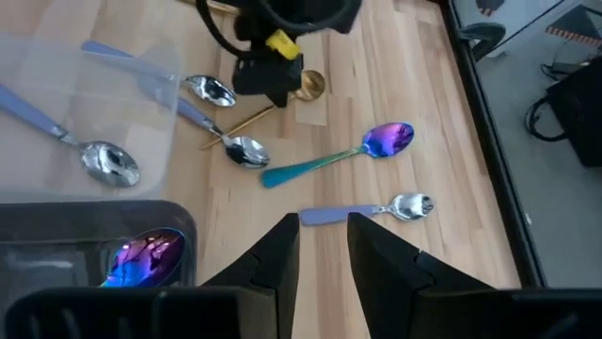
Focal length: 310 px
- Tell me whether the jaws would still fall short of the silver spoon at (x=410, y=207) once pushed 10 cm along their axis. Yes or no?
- yes
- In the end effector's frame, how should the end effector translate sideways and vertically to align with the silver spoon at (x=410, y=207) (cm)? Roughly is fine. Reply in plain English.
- The sideways and vertical offset from the gripper's axis to the silver spoon at (x=410, y=207) is 12 cm to the right and 11 cm down.
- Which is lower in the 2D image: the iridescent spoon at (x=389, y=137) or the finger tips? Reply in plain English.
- The finger tips are lower in the 2D image.
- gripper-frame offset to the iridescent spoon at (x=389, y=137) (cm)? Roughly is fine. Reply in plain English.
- It's 10 cm to the right, 4 cm down and 27 cm forward.
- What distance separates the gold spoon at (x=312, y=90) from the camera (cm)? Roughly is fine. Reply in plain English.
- Its depth is about 39 cm.
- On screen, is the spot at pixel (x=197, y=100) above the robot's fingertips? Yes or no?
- Yes.
